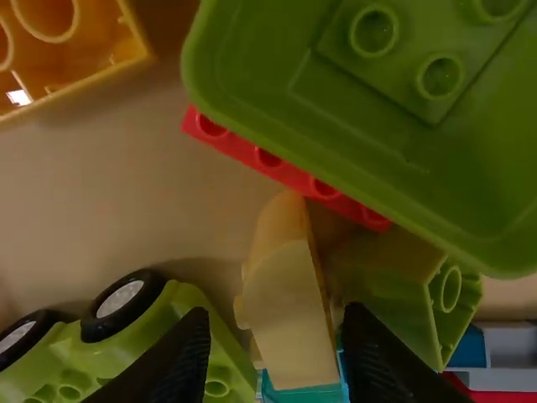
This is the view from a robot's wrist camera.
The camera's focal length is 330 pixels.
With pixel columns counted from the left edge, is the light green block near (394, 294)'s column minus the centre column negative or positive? Positive.
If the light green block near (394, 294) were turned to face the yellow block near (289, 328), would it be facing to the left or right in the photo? Left.
